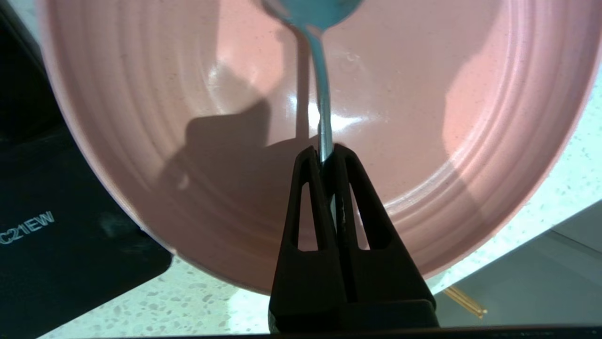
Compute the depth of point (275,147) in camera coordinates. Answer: Around 5.1 inches.
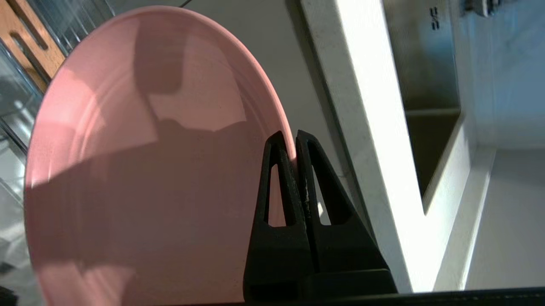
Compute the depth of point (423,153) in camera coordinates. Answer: Around 25.6 inches.
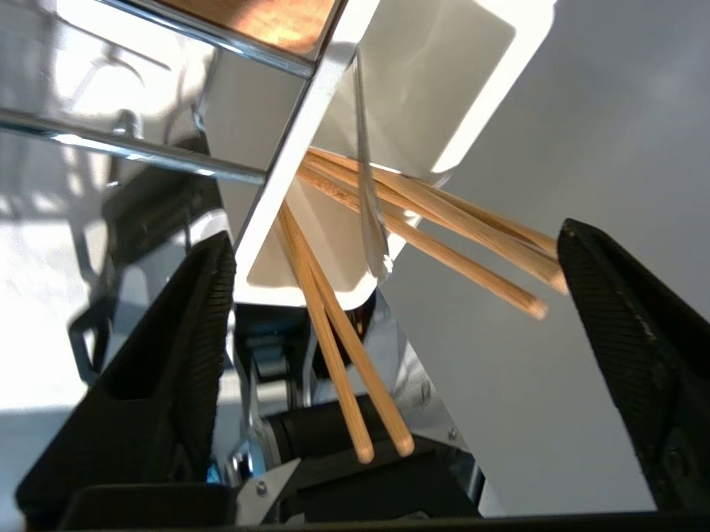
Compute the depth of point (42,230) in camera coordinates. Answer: Around 31.7 inches.
